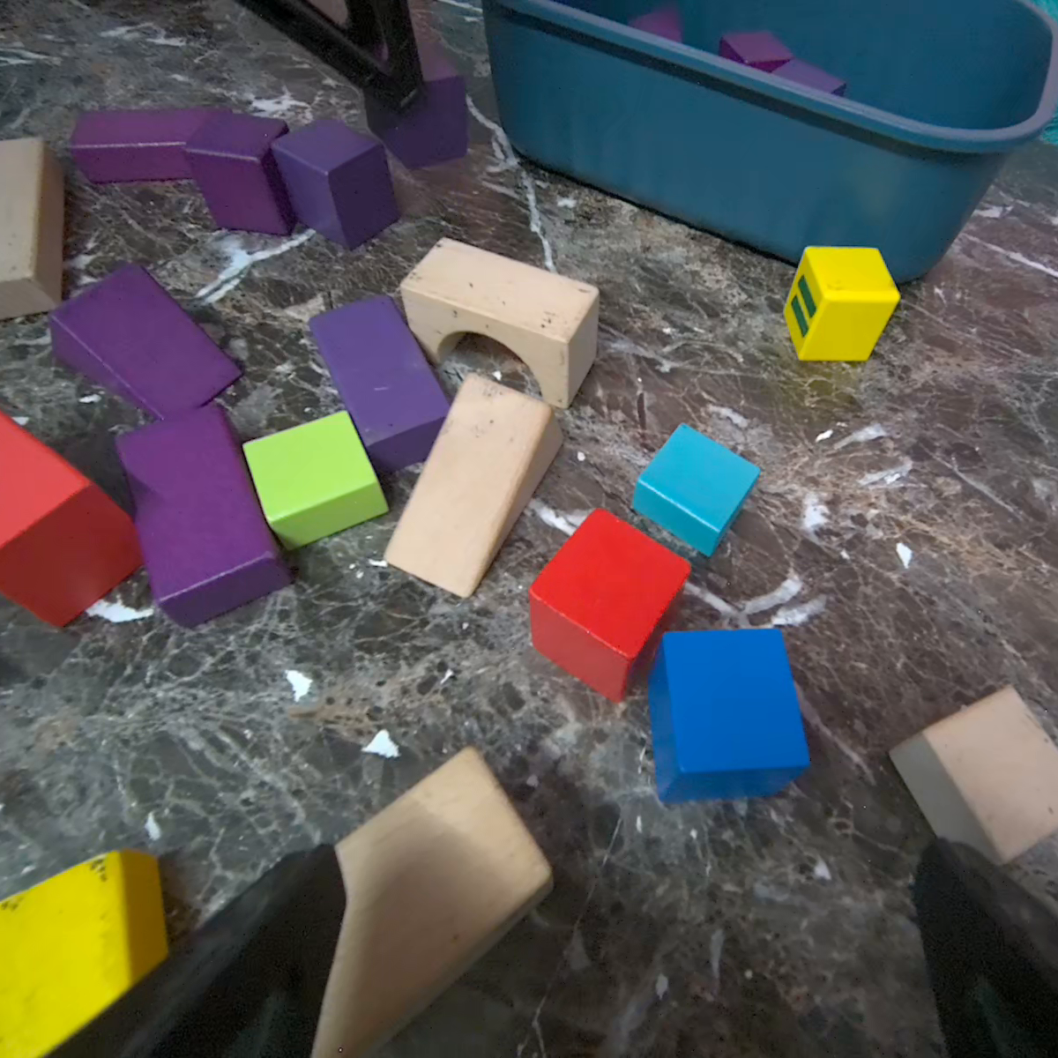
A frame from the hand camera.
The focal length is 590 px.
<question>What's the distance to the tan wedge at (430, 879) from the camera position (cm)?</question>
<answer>approx. 11.0 centimeters</answer>
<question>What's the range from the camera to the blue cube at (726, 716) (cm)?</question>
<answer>approx. 13.0 centimeters</answer>
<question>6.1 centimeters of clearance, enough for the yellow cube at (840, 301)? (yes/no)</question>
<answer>yes</answer>
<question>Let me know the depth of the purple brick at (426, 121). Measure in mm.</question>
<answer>approx. 239 millimeters</answer>
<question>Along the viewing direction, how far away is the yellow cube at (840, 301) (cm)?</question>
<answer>approx. 21.4 centimeters</answer>
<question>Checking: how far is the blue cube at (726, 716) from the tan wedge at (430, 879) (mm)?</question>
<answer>approx. 66 millimeters</answer>
